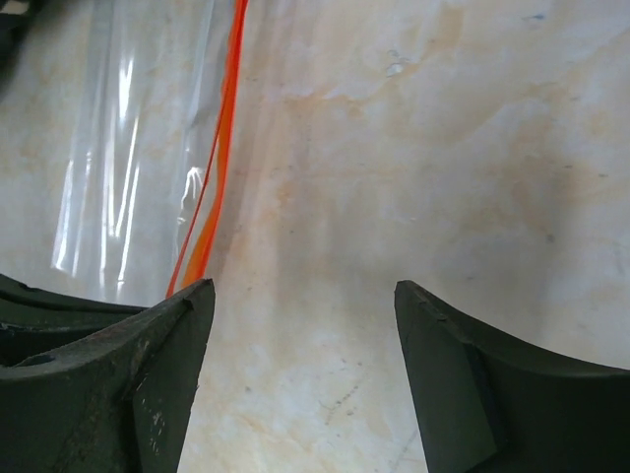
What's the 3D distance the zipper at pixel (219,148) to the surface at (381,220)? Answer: 125 millimeters
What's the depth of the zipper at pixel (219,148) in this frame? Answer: 250 millimeters
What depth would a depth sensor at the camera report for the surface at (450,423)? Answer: 95 millimeters
